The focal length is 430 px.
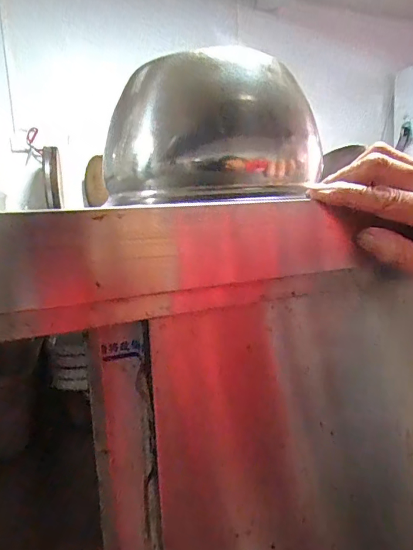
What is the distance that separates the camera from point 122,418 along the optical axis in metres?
0.369

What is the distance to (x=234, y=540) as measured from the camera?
35.02 inches

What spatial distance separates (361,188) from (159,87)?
222mm

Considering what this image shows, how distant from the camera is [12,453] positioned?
0.534m

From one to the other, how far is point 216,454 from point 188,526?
150mm

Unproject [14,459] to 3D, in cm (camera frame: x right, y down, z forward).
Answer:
(-24.0, 23.1, 53.3)

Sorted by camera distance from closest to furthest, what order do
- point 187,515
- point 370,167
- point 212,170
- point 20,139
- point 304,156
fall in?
point 370,167
point 212,170
point 304,156
point 187,515
point 20,139

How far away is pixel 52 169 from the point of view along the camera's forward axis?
2453 millimetres

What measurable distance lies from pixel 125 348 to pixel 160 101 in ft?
0.804

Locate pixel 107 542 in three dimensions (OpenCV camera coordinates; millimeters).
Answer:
(-87, 235, 375)

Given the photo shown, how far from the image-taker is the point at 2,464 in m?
0.526

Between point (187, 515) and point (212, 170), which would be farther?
point (187, 515)

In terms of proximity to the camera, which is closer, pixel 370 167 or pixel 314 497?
pixel 370 167

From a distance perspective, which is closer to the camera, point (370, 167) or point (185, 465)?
point (370, 167)

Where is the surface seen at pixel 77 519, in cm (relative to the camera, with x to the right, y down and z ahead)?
(-16.5, 31.1, 54.3)

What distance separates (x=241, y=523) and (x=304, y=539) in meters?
0.135

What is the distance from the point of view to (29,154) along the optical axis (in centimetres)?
258.0

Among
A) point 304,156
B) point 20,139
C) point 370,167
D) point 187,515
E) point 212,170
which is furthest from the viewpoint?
point 20,139

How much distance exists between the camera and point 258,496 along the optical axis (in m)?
0.934

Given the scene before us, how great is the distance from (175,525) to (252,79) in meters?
0.856

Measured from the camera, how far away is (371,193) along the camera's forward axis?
308 mm

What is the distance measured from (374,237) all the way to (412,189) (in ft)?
0.140

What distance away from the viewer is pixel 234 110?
39.5 cm
